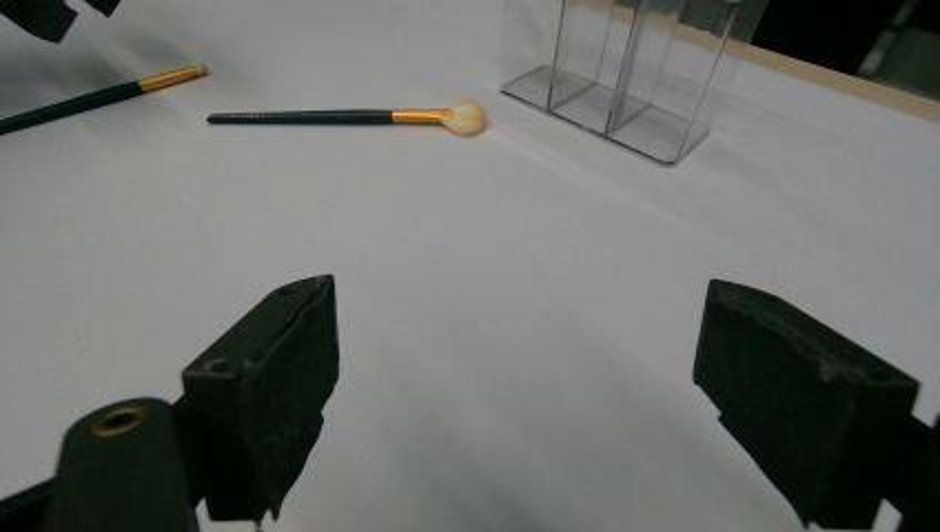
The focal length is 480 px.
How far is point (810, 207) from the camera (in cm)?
24.6
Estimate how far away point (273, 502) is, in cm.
7.0
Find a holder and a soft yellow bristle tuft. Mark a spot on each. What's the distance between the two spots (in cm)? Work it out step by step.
Holder: pixel (617, 63), depth ≈ 25.5 cm
Soft yellow bristle tuft: pixel (468, 120), depth ≈ 28.2 cm
Difference across the image ≈ 8.2 cm
Depth difference = 28.2 − 25.5 = 2.7 cm
Total distance = √(difference across the image² + depth difference²) = √(8.2² + 2.7²) = 8.6 cm
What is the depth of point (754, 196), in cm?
25.0
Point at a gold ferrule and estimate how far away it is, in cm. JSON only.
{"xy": [158, 83], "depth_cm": 31.4}
